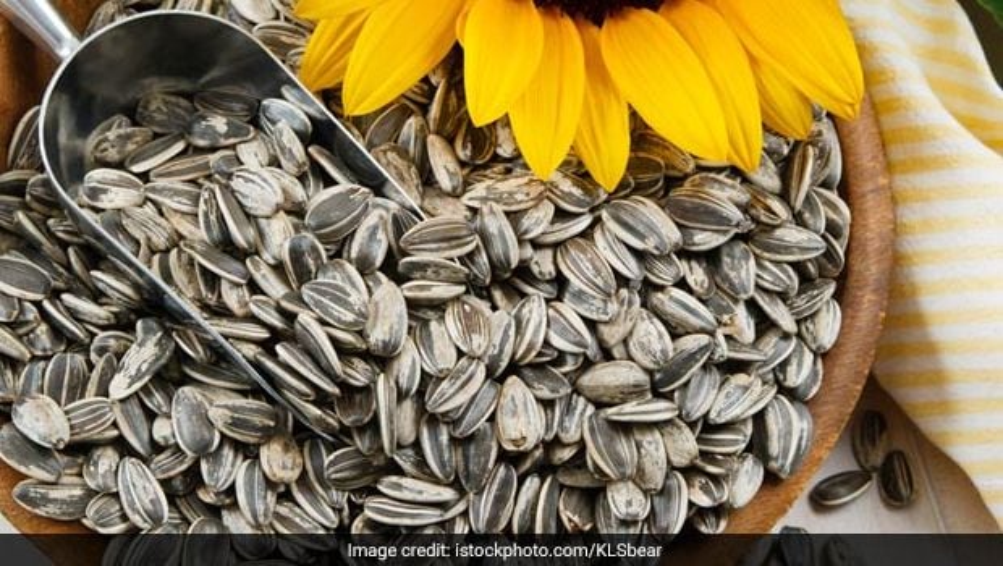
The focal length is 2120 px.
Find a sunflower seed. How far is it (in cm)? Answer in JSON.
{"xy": [141, 494], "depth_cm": 38.9}
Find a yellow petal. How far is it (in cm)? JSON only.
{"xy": [552, 97], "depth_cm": 39.7}
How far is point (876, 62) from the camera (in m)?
0.44
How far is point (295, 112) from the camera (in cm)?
40.7
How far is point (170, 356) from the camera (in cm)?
39.6
